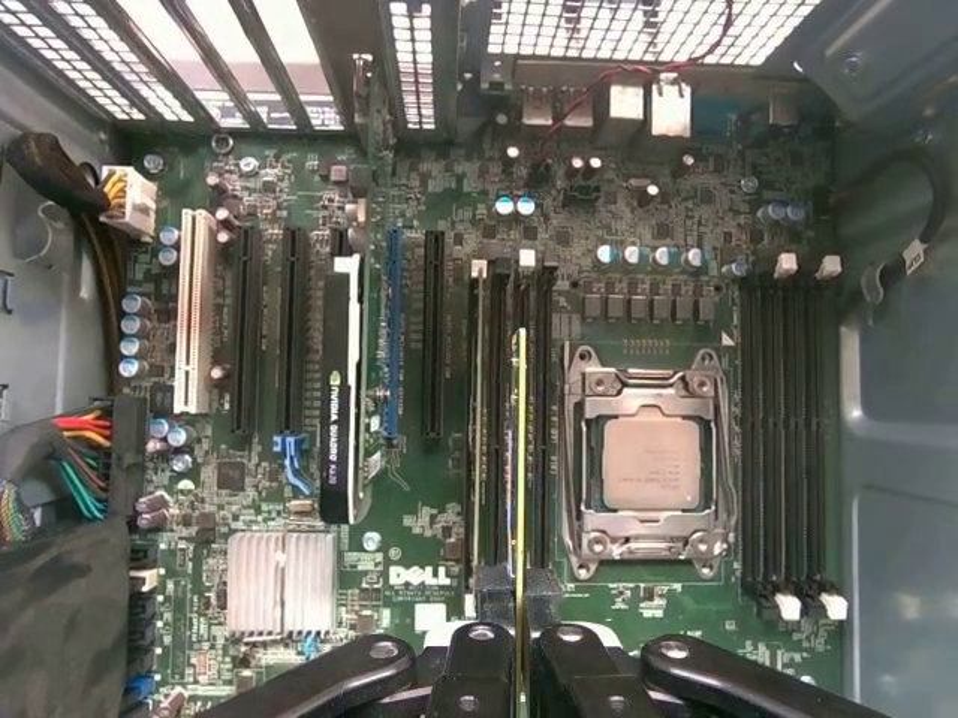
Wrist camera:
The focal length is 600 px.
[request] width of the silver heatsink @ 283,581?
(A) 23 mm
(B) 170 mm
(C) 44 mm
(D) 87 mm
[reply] C
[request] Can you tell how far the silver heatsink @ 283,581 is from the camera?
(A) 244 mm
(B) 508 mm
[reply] A
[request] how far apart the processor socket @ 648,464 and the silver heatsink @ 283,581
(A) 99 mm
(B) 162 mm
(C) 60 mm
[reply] B
